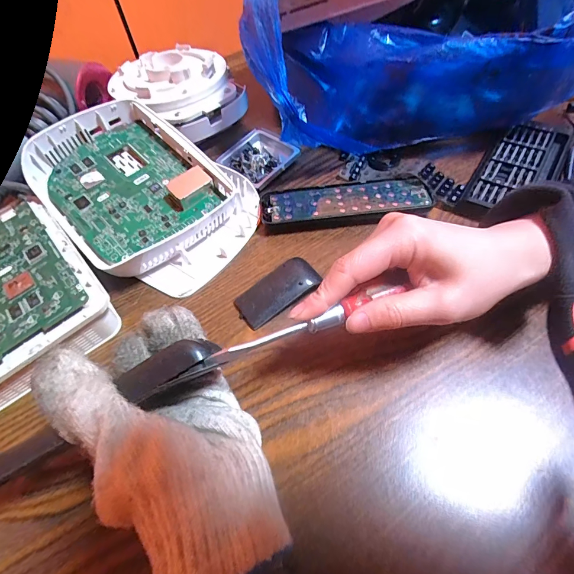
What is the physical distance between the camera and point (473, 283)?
0.18 meters

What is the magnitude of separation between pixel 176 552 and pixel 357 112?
0.39 metres

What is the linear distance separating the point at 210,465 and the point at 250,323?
121 millimetres

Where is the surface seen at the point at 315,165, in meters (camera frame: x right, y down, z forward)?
(0.031, -0.132, 0.381)

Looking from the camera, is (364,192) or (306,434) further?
(364,192)

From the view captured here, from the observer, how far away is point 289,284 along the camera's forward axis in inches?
10.85

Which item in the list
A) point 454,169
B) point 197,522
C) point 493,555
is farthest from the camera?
point 454,169

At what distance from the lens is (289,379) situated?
245mm

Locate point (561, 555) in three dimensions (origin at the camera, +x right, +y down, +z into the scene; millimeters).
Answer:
(140, 137, 180)

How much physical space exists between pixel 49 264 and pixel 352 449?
0.26 m

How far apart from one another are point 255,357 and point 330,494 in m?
0.10

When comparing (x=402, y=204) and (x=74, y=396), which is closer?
(x=74, y=396)

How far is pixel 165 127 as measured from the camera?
0.34 meters

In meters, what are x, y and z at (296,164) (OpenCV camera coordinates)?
(0.011, -0.133, 0.381)

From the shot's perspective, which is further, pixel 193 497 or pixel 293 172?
pixel 293 172

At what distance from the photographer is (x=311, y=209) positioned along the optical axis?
0.32m

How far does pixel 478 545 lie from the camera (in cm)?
18.4

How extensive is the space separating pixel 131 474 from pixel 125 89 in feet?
1.32

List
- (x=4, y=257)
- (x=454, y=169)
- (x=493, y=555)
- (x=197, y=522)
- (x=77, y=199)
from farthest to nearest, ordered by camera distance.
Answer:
(x=454, y=169)
(x=77, y=199)
(x=4, y=257)
(x=493, y=555)
(x=197, y=522)

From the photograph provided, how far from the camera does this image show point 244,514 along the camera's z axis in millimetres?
155

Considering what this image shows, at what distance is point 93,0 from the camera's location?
444 millimetres

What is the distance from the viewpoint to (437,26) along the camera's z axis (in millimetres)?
412

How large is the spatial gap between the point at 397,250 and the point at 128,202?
25.5cm
